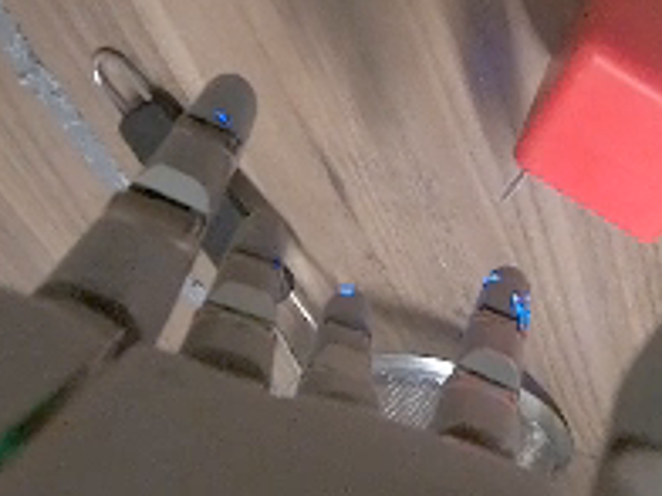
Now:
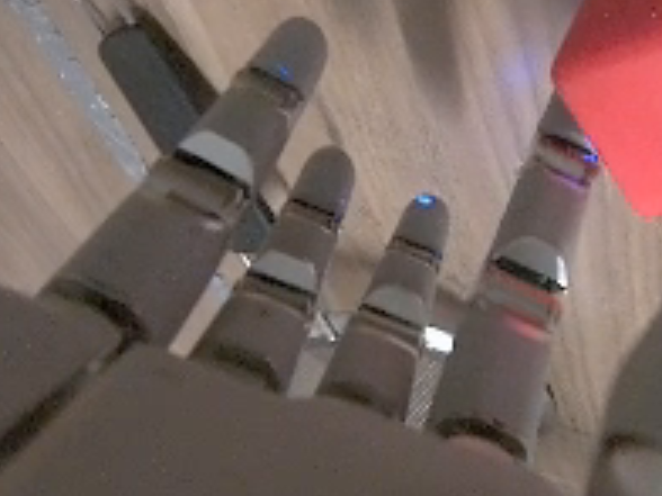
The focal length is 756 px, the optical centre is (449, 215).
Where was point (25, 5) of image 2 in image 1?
[52, 96]
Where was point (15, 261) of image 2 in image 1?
hidden
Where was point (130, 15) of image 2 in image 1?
[146, 92]
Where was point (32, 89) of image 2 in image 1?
[59, 176]
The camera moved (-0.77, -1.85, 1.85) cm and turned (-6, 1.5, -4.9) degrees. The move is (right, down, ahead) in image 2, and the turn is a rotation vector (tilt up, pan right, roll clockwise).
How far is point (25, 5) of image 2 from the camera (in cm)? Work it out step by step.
Same point in image 1: (52, 96)
Lens distortion: small, but non-square pixels can throw off triangulation
Depth ≈ 27.8 cm
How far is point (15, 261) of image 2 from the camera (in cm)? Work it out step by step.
Same point in image 1: hidden, so can't triangulate
Depth ≈ 49.3 cm
